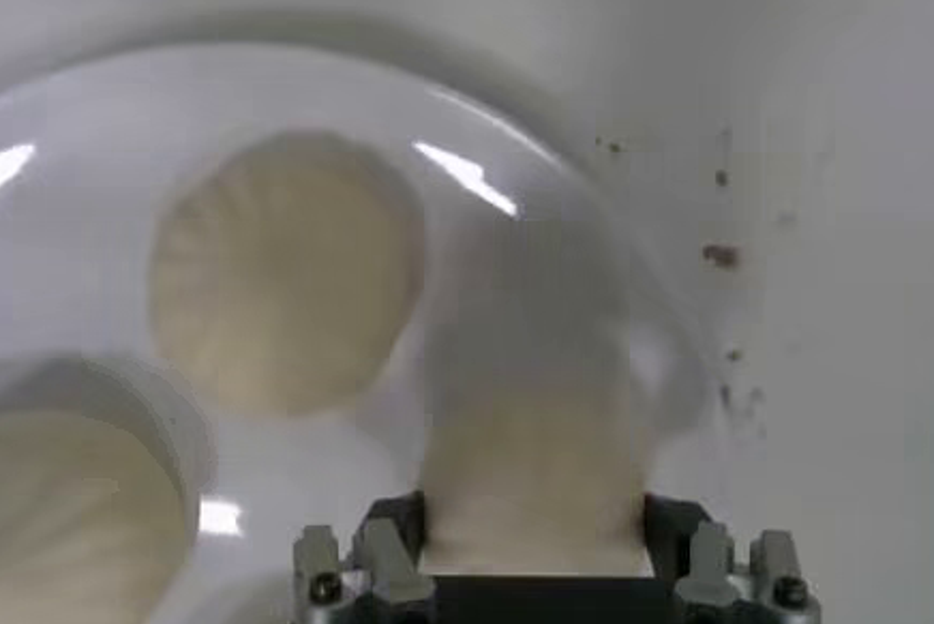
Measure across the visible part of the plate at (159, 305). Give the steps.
Real size ~ 18.0 cm
Opposite edges: (63, 72), (284, 605)
Apparent size = sqrt((284 - 63)**2 + (605 - 72)**2) = 577 px
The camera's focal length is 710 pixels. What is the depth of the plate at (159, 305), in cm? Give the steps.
Depth = focal length * real size / apparent size = 710 * 18.0 / 577 = 22.1 cm
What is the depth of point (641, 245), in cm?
24.4
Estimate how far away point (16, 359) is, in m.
0.22
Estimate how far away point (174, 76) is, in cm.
21.4
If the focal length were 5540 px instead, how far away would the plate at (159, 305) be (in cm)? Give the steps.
Depth = focal length * real size / apparent size = 5540 * 18.0 / 577 = 172.8 cm
